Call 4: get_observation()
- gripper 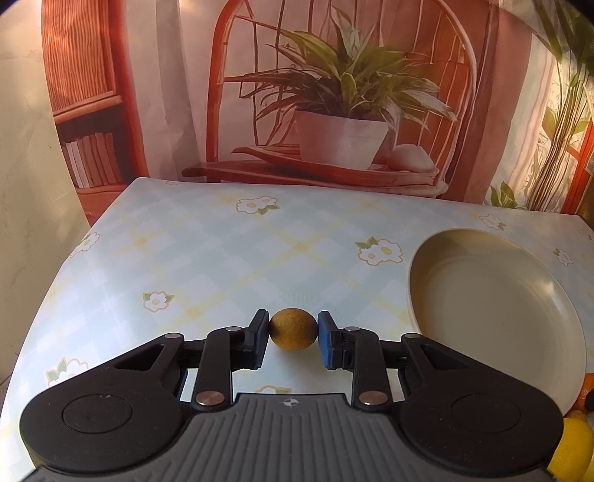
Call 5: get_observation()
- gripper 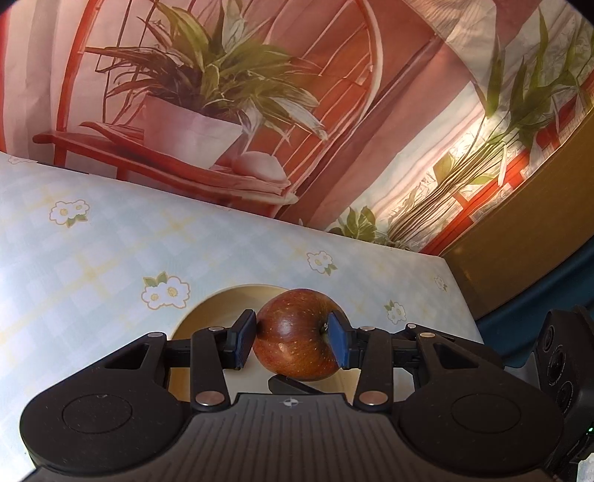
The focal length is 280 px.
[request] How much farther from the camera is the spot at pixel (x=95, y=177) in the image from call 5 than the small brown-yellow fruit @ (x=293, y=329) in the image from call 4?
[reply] 12.2 cm
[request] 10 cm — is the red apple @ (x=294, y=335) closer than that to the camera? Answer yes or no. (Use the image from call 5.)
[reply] No
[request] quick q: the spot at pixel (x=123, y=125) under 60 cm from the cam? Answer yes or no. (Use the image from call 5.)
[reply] Yes
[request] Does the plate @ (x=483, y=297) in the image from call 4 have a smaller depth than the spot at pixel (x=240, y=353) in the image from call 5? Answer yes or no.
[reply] No
